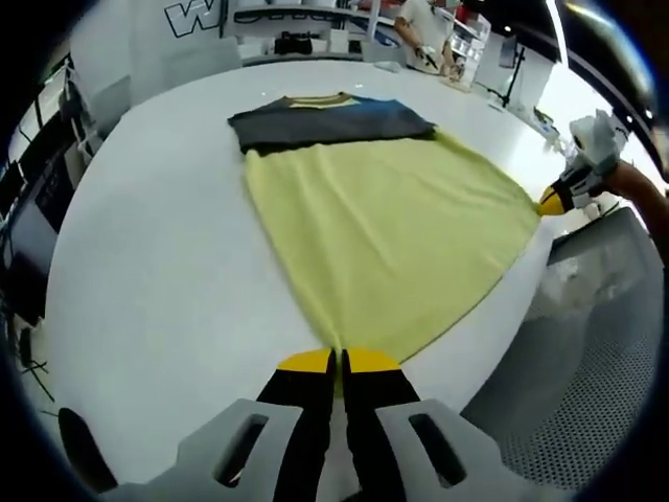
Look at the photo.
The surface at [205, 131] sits 26 centimeters from the camera.
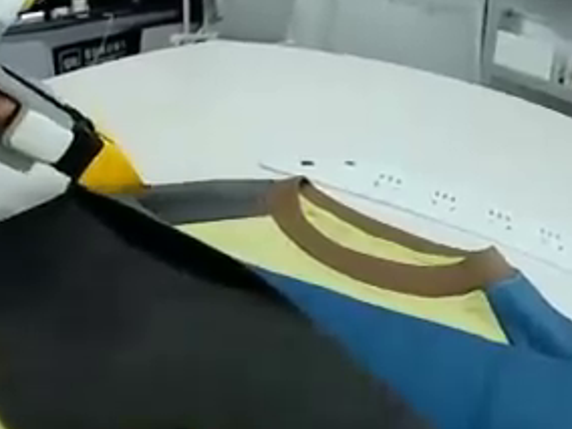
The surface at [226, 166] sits 30 centimeters from the camera.
